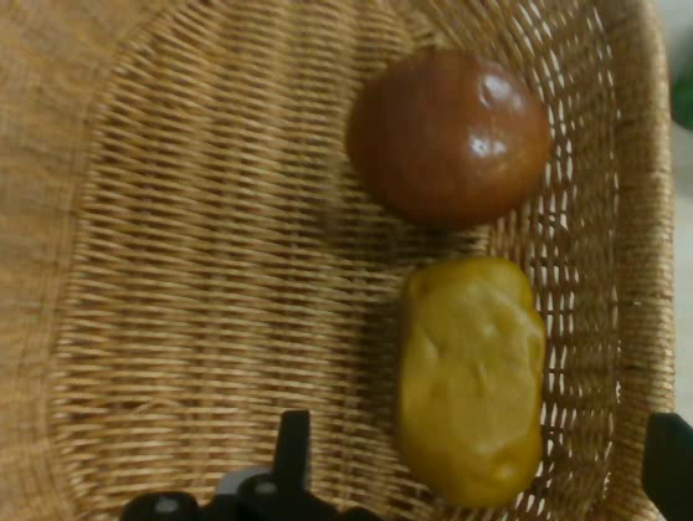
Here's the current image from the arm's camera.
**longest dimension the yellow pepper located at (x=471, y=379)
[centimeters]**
9.1

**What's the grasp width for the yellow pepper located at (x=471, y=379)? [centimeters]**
5.0

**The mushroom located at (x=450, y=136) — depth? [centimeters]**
26.8

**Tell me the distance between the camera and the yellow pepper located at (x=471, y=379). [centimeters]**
26.2

